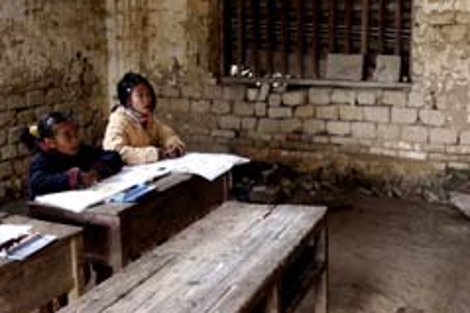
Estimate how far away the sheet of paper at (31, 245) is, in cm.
245.1
